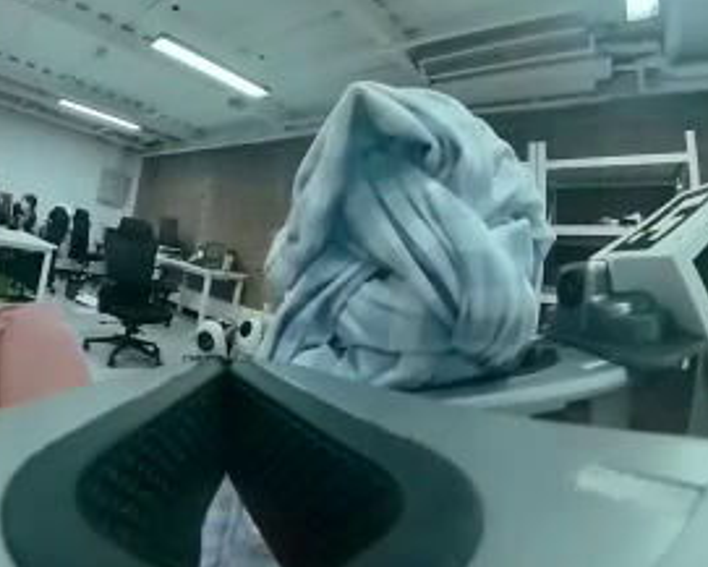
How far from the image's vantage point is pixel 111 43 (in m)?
2.65

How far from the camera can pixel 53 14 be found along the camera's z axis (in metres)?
2.14

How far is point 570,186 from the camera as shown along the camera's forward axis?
3301mm

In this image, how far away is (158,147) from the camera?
4.54 m

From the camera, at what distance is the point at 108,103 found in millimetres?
3900

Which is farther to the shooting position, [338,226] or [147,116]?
[147,116]

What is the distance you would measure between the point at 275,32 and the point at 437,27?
1384mm

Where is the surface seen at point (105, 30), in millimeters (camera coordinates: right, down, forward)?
(-2162, -2264, 2572)

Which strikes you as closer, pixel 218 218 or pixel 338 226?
pixel 338 226

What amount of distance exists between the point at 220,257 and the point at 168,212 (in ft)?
3.06

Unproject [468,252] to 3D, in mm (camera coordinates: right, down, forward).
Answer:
(44, -11, 157)

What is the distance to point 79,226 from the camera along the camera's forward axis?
375.0cm

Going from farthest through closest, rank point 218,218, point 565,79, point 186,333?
point 218,218, point 186,333, point 565,79

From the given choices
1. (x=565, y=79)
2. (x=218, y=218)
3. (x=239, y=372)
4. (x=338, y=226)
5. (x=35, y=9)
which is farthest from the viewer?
(x=218, y=218)

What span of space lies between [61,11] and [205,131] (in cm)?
263.6

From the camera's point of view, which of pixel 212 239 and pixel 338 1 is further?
pixel 212 239

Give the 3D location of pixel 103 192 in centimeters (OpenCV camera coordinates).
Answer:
(-312.1, -105.0, 419.7)

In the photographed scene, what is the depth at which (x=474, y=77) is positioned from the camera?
3245 millimetres

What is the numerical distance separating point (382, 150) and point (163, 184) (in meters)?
5.27

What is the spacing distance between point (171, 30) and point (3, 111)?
261.9 centimetres

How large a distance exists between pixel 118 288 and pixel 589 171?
12.992 ft

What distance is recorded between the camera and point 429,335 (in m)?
0.16

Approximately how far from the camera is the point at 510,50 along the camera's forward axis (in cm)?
291.3
